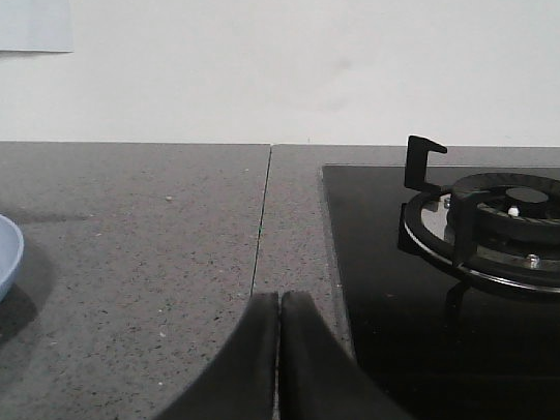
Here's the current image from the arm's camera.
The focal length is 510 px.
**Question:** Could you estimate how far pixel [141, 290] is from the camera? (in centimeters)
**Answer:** ~32.5 cm

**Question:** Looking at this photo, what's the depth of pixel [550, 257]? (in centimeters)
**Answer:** ~36.2 cm

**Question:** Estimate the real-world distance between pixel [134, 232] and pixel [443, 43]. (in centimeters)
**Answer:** ~43.2 cm

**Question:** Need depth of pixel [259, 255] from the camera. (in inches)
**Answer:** ~14.7 in

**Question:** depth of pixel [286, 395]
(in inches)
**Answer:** ~3.9 in

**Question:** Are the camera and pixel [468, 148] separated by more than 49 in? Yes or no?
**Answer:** no

